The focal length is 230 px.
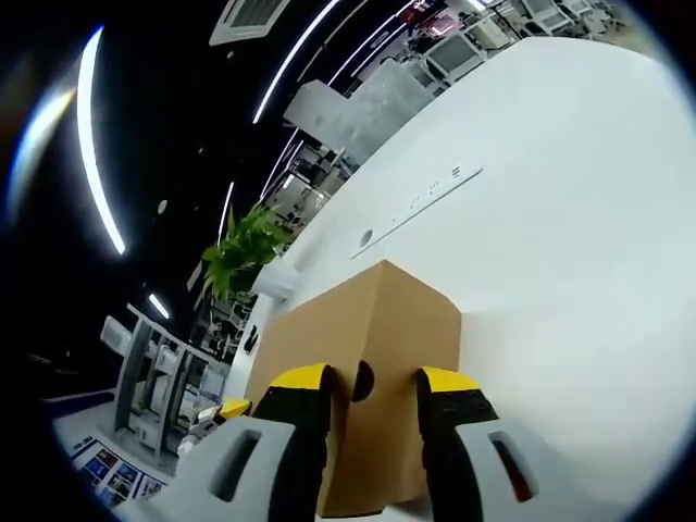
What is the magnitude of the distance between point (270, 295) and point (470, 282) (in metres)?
0.705

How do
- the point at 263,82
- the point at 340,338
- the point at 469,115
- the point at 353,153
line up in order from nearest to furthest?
the point at 340,338, the point at 469,115, the point at 353,153, the point at 263,82

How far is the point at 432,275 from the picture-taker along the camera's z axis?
24.1cm

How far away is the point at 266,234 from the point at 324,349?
0.642m

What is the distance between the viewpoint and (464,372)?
149mm

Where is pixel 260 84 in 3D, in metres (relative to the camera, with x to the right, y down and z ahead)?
(-1.705, -2.968, 2.576)

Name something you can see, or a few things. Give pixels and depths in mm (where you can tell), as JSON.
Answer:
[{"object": "box", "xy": [380, 315], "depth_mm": 119}, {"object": "green plant", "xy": [244, 256], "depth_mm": 654}, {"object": "white table", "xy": [567, 218]}]

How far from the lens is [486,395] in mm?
124

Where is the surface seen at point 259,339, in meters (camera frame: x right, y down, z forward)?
(-0.432, 0.307, 0.836)

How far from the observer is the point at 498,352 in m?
0.136

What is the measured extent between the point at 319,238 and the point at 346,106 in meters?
0.621

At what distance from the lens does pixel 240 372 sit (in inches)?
34.88

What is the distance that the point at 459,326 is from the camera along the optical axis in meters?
0.169

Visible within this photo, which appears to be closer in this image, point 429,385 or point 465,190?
point 429,385

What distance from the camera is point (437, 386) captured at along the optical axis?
0.290 feet

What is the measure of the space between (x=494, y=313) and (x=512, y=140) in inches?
9.12

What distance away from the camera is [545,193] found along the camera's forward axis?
15.6 cm

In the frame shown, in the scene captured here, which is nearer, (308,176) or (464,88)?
(464,88)
